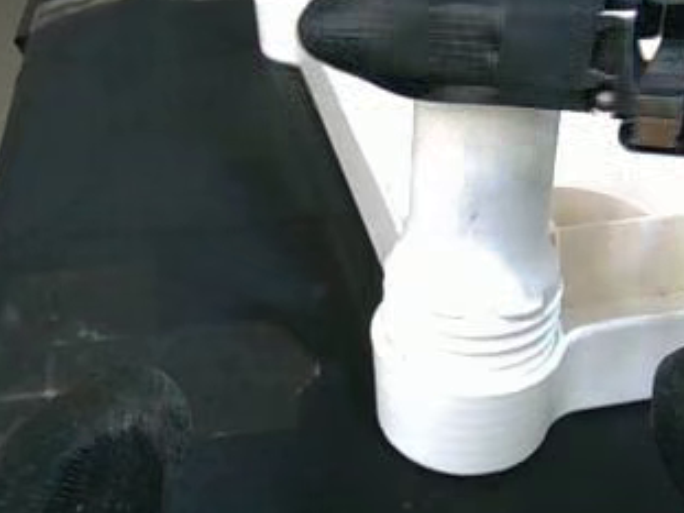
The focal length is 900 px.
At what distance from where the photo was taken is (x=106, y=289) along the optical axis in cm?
34.9

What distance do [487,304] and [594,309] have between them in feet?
0.254

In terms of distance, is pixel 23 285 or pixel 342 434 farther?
pixel 23 285

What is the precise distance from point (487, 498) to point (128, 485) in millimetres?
188

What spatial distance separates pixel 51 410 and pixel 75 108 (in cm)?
43.7

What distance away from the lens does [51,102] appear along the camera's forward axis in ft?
1.641

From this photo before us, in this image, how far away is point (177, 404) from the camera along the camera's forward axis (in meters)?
0.098

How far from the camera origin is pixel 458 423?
9.85 inches

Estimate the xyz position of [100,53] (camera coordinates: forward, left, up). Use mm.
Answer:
(564, 149, 124)

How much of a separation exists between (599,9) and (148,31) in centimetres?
47.4

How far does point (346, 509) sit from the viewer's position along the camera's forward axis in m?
0.252

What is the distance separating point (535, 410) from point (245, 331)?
117 mm

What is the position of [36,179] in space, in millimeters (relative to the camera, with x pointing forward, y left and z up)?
(426, 142, 35)

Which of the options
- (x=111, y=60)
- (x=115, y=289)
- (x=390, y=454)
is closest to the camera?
(x=390, y=454)

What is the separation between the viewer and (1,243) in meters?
0.379

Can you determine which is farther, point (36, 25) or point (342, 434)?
point (36, 25)

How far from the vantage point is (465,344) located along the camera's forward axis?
0.798ft

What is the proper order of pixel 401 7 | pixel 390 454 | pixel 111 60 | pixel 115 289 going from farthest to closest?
pixel 111 60 > pixel 115 289 > pixel 390 454 > pixel 401 7

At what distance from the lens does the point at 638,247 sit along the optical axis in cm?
31.2

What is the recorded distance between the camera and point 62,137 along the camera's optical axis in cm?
46.2

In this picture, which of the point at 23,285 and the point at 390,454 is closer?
the point at 390,454

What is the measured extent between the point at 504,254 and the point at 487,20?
7.2 centimetres

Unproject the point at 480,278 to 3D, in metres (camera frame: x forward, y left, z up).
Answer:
(0.237, -0.037, -0.006)
